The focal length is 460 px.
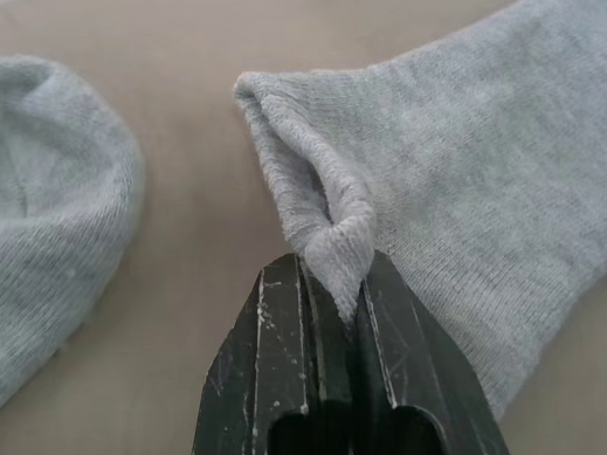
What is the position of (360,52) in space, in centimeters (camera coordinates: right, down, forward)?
(1.8, -5.5, 14.6)

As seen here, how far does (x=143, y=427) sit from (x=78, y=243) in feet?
0.124

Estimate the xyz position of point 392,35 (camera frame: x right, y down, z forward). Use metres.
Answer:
(0.028, -0.061, 0.151)

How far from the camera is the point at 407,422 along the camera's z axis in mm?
57

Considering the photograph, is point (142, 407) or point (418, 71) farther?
point (418, 71)

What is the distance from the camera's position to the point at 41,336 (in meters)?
0.080

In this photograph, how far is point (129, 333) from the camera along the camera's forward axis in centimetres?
9.1

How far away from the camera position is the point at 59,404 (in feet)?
0.271

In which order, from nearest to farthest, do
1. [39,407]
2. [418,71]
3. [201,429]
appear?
[201,429] → [39,407] → [418,71]

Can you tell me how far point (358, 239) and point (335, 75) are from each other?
0.055m

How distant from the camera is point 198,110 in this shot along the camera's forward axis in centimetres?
12.4

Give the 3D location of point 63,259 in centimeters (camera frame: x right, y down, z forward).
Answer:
(-4.4, 0.6, 8.3)

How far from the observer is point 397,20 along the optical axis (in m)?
0.154

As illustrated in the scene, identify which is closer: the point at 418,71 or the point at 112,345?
the point at 112,345

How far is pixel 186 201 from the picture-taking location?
0.360ft

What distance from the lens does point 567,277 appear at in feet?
0.329

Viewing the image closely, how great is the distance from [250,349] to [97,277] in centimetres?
4.1

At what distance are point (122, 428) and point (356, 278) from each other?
0.055m

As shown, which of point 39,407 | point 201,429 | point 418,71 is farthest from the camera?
point 418,71

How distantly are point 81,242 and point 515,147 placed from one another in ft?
0.341

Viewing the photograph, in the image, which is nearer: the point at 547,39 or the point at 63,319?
the point at 63,319

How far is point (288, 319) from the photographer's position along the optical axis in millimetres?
67
